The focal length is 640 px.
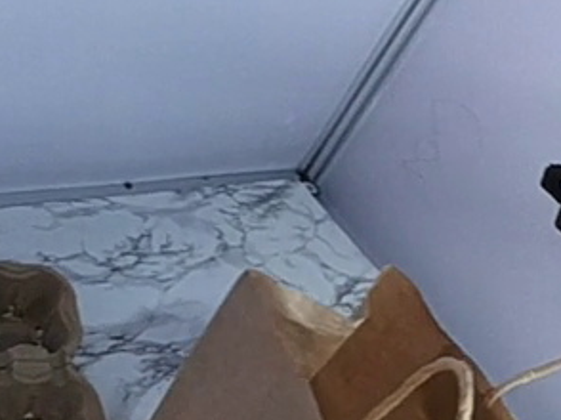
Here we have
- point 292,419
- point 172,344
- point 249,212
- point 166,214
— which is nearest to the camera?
point 292,419

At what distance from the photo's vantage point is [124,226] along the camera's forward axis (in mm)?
740

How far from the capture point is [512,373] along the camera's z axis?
33.71 inches

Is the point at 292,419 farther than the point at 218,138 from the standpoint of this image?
No

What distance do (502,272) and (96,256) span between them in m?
0.539

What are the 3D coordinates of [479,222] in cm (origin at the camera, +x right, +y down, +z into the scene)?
(27.9, 1.8, 87.6)

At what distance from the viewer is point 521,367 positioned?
845 mm

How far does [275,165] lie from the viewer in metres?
1.018

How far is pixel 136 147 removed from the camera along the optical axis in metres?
0.795

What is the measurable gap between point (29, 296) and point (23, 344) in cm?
4.5

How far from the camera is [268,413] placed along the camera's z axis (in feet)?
0.866

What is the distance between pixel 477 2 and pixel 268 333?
0.723m

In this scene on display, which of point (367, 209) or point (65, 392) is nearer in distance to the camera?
point (65, 392)

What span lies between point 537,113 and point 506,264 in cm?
21.1

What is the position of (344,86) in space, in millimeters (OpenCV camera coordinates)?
(97, -188, 971)

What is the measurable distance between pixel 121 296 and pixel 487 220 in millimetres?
507

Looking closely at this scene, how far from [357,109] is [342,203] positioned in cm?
15.5

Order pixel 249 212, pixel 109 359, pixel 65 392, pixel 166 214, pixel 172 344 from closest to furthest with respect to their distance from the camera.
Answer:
1. pixel 65 392
2. pixel 109 359
3. pixel 172 344
4. pixel 166 214
5. pixel 249 212

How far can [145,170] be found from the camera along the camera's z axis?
838mm

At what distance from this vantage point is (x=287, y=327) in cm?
29.6

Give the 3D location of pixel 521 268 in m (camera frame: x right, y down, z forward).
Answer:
(0.328, 0.081, 0.835)

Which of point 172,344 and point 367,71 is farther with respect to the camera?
point 367,71

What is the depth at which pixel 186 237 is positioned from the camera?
0.777 meters
